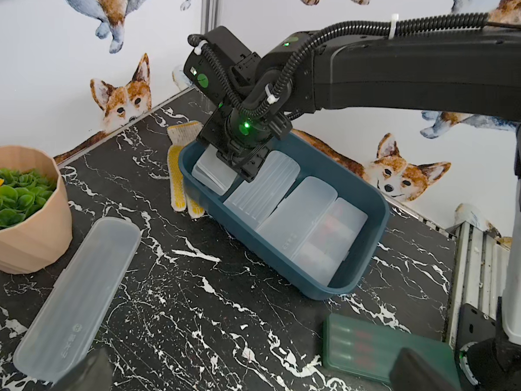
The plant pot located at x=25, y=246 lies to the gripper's left.
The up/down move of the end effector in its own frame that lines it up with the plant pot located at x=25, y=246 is 12.1 cm down.
